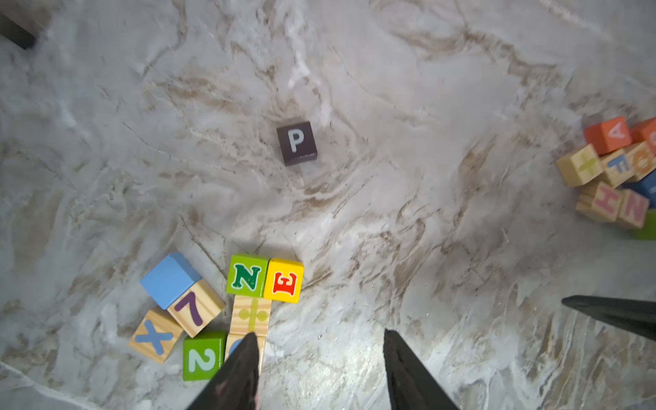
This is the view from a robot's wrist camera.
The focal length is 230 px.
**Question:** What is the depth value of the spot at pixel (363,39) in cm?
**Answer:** 22.5

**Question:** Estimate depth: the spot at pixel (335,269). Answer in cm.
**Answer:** 21.0

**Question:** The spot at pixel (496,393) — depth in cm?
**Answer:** 22.2

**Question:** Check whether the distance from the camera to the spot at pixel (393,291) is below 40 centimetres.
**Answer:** Yes.

